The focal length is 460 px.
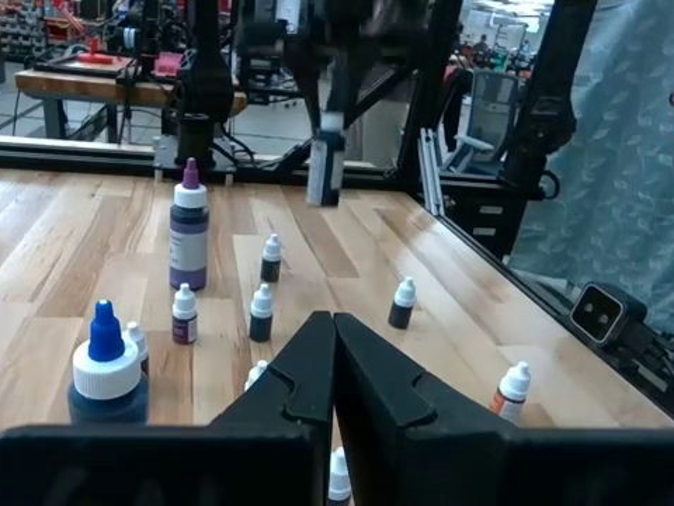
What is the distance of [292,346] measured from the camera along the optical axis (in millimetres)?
84

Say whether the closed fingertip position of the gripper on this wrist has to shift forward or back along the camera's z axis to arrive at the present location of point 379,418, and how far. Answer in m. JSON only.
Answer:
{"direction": "back", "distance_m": 0.040}

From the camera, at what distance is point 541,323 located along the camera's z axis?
0.473m

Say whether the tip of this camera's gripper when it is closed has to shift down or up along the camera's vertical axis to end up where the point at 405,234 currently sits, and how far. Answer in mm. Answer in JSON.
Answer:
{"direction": "up", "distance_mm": 46}

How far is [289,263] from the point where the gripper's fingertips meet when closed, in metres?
0.394

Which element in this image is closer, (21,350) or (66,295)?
(21,350)

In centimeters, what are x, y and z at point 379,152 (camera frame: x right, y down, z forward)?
(7.8, -18.9, 87.0)

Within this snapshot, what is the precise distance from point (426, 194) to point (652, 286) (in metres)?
1.426

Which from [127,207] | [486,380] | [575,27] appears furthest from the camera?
[575,27]

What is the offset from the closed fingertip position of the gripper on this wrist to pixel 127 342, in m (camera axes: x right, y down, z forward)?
(-0.095, 0.020, 0.086)

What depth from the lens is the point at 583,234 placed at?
201.3 cm

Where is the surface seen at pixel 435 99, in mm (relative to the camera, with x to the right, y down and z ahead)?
(161, -253, 766)

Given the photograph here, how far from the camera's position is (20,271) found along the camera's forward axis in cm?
39.6

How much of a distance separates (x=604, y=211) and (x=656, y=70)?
51.8cm

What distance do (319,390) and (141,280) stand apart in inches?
15.64

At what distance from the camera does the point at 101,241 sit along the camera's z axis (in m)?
0.475

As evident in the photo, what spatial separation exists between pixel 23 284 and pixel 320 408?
421mm

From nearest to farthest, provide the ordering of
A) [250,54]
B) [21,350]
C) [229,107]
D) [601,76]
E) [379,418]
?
[379,418] → [21,350] → [250,54] → [229,107] → [601,76]

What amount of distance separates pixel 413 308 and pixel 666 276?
1.638 metres

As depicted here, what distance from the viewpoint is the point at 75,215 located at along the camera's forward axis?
51.7 centimetres

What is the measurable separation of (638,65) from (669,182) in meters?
0.446

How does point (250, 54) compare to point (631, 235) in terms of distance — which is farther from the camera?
point (631, 235)

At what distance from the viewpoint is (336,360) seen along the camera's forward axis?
0.083m

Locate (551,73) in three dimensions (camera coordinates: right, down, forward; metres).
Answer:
(0.363, -0.306, 0.810)

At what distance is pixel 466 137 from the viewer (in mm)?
2984

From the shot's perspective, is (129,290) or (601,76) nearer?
(129,290)

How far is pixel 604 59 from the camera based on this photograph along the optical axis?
1742mm
